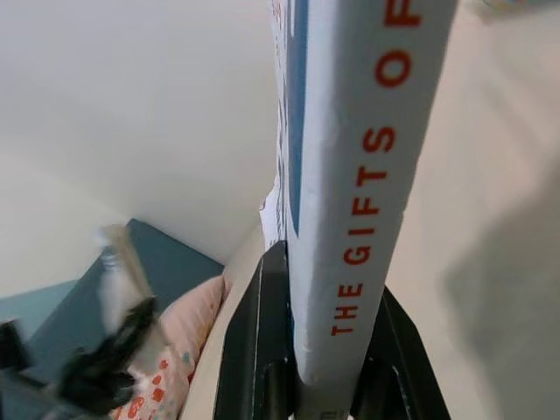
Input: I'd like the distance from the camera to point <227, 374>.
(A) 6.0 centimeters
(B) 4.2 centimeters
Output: A
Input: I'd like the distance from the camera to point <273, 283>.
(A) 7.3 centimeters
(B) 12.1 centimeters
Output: A
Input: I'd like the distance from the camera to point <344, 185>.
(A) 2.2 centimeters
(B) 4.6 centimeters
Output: B
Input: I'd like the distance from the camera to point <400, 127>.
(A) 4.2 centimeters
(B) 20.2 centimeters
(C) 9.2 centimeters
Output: A
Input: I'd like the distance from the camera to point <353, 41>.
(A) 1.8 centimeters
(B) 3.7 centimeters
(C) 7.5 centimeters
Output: B
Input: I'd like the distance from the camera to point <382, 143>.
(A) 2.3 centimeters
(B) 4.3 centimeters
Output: B
